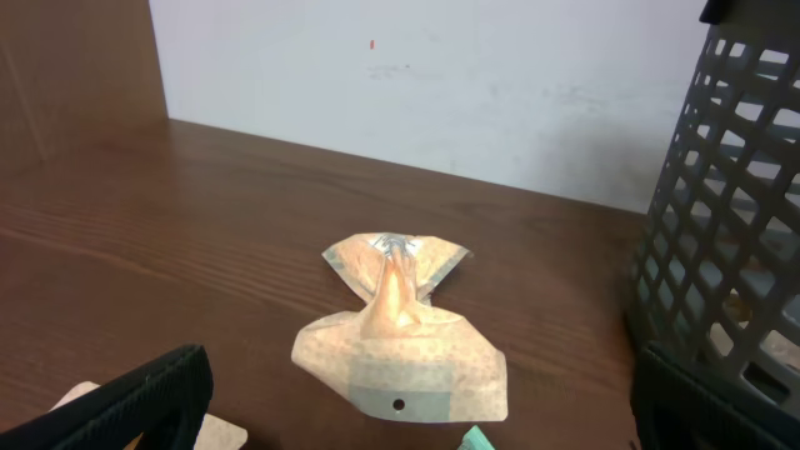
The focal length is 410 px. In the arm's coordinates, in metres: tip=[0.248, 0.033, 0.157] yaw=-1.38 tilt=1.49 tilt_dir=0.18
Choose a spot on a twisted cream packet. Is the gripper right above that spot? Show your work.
Twisted cream packet: at (401, 355)
Where the gripper would land: below the picture
Offset right in the picture ≈ 0.016 m
Offset up in the picture ≈ 0.118 m
Picture right, in the arm's axes = (cos(yaw), sin(yaw)) = (cos(-1.38), sin(-1.38)) = (0.190, -0.982)
Picture up, in the arm's axes = (-sin(yaw), cos(yaw)) = (0.982, 0.190)
Move = offset right * picture right + offset up * picture up = 0.016 * (0.190, -0.982) + 0.118 * (0.982, 0.190) = (0.119, 0.007) m
Target = tip + move = (0.248, 0.033) + (0.119, 0.007) = (0.367, 0.040) m
Length of the move = sqrt(0.119^2 + 0.007^2) = 0.119 m
Lined up (within 0.02 m)? 0.119 >= 0.02, so no
